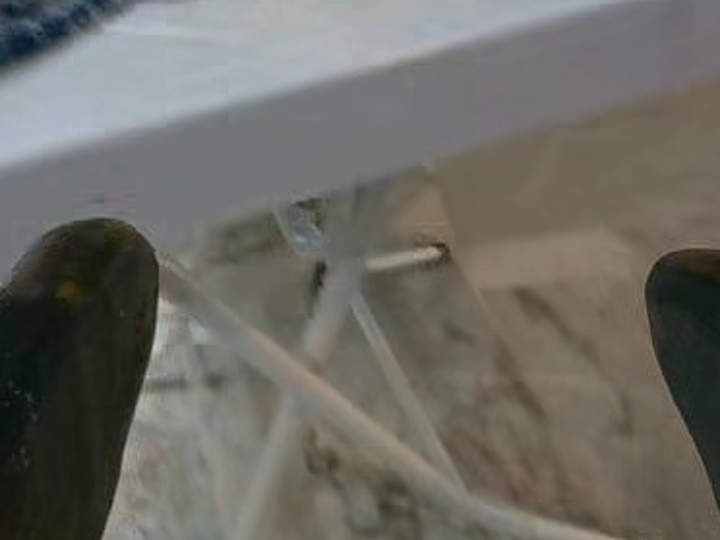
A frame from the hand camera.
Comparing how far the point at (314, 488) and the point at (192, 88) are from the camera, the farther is the point at (314, 488).
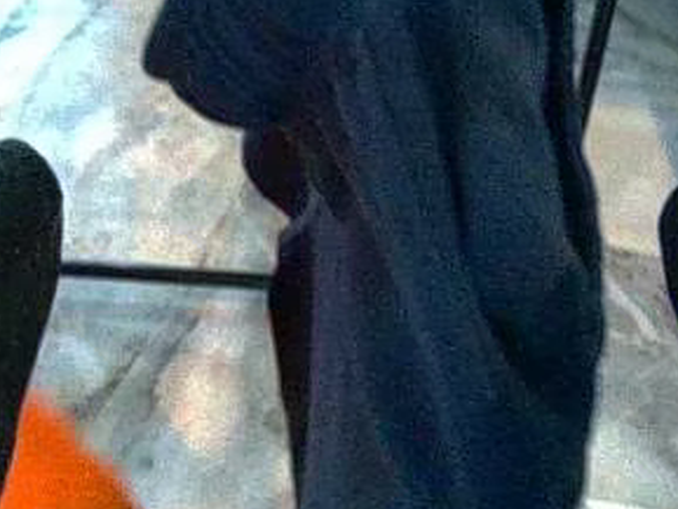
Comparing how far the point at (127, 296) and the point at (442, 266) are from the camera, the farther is the point at (127, 296).
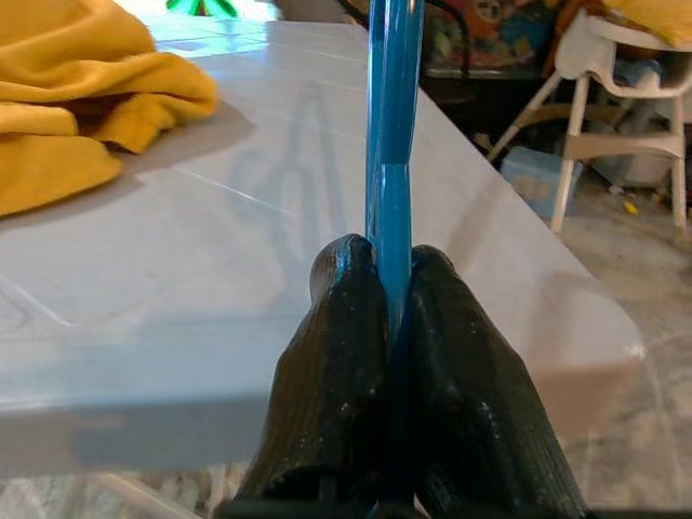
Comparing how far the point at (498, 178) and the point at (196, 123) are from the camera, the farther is the point at (196, 123).
